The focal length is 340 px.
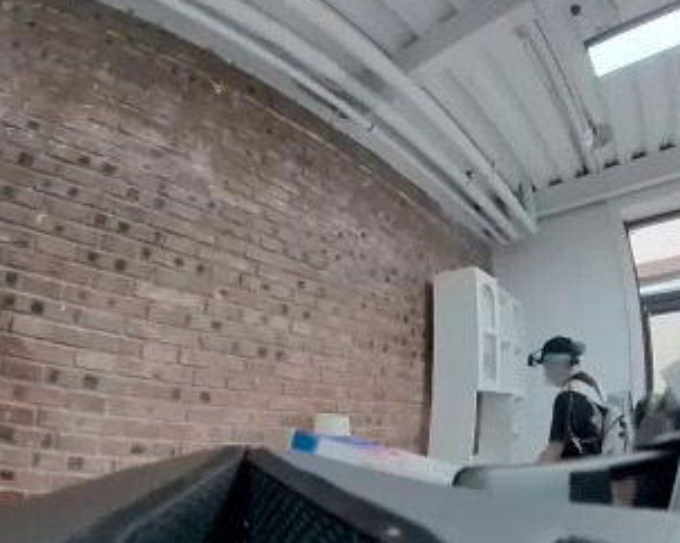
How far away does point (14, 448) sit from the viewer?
1.742ft

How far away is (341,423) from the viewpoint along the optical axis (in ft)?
3.964

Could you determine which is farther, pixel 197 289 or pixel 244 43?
pixel 244 43

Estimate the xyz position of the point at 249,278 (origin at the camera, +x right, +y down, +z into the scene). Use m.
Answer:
(-0.328, 0.023, 1.202)

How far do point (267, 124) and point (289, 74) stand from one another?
0.806 feet

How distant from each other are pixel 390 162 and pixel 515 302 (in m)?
1.389

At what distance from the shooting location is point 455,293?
1.968 meters

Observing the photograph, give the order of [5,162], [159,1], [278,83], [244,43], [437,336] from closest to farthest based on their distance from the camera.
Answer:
1. [5,162]
2. [159,1]
3. [244,43]
4. [278,83]
5. [437,336]

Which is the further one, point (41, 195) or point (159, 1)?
point (159, 1)

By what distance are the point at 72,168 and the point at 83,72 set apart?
39.7 centimetres

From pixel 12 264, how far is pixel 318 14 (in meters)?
1.363

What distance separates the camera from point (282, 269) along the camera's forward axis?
4.360ft

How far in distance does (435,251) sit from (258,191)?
143.0cm

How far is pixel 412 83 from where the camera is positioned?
1.523m

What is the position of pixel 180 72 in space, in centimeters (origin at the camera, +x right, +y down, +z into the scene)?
(-60.0, -82.6, 115.0)

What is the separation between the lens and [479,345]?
179.0 cm

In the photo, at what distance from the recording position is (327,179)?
1663 mm

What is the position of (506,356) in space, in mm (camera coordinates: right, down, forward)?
(1124, 545, 2214)

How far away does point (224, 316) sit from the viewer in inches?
43.10

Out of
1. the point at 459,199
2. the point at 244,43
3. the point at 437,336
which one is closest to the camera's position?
the point at 244,43

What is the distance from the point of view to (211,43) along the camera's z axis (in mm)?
1275

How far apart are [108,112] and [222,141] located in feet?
1.479

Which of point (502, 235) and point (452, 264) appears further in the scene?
point (502, 235)
